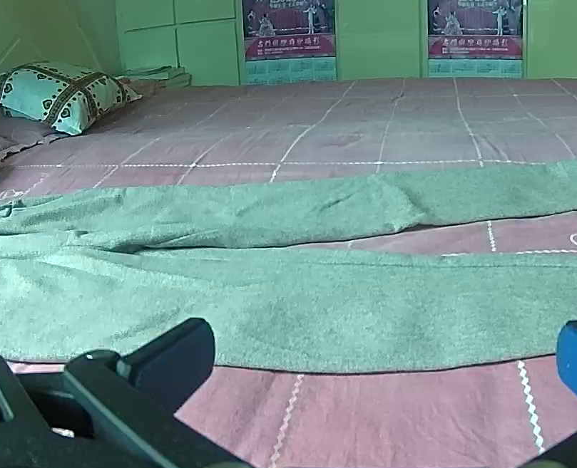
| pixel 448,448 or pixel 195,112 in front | pixel 448,448 |
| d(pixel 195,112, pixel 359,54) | 102.0 centimeters |
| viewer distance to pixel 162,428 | 7.4 centimeters |
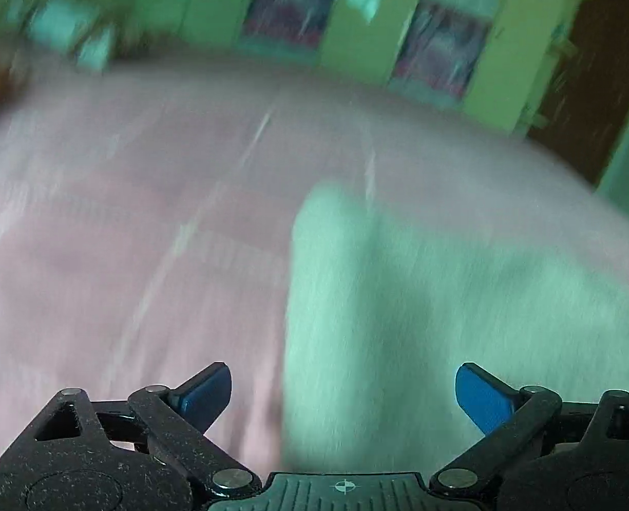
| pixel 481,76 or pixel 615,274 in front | pixel 615,274 |
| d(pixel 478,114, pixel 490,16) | 53.7 centimeters |
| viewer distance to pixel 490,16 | 148.3 centimeters |
